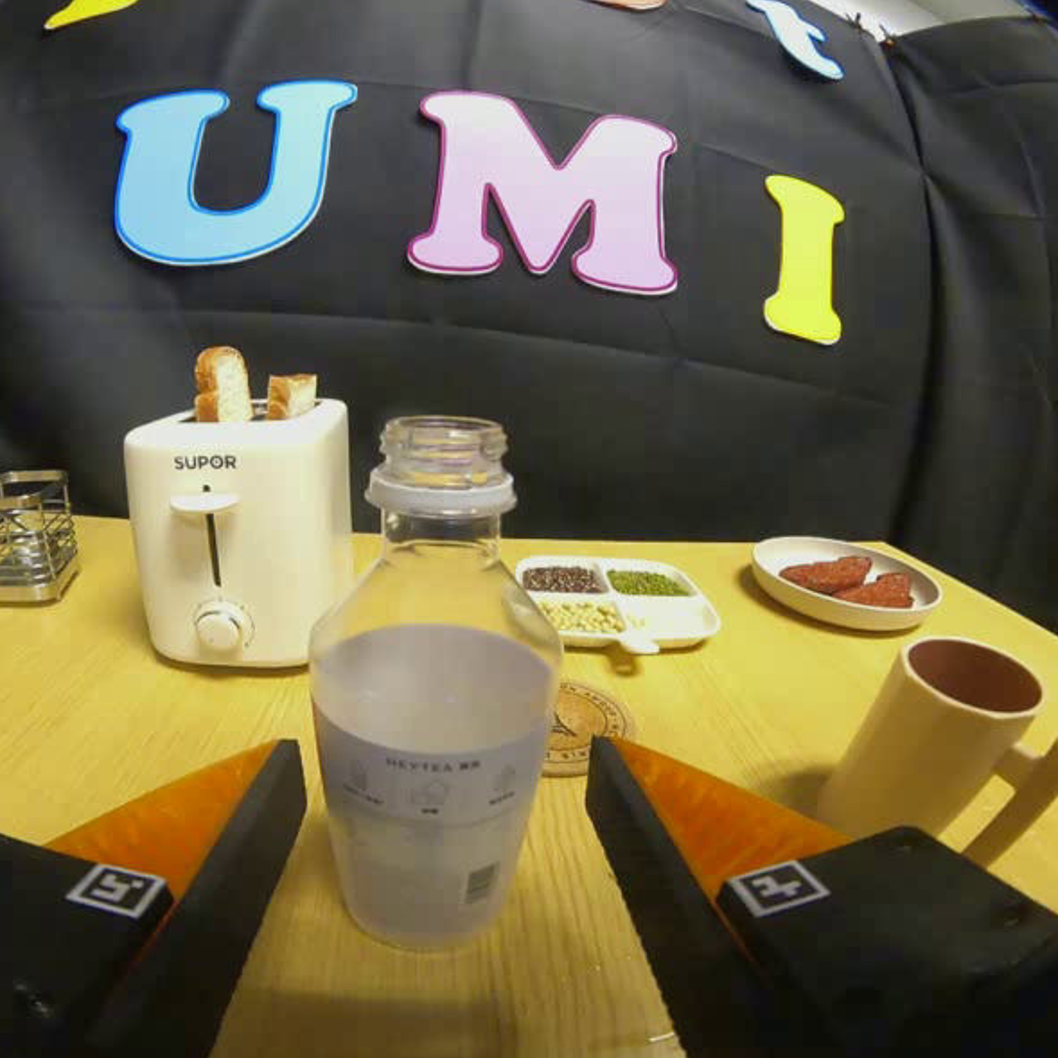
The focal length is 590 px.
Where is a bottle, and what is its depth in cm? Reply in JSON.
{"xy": [433, 685], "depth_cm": 11.2}
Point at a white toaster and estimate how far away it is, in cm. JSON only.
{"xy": [239, 532], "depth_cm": 29.5}
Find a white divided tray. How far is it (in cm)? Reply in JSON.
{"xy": [620, 599], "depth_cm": 44.2}
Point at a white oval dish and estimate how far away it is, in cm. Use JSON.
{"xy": [845, 581], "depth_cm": 48.2}
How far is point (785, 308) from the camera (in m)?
0.713
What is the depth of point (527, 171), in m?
0.610
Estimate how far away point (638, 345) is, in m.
0.691
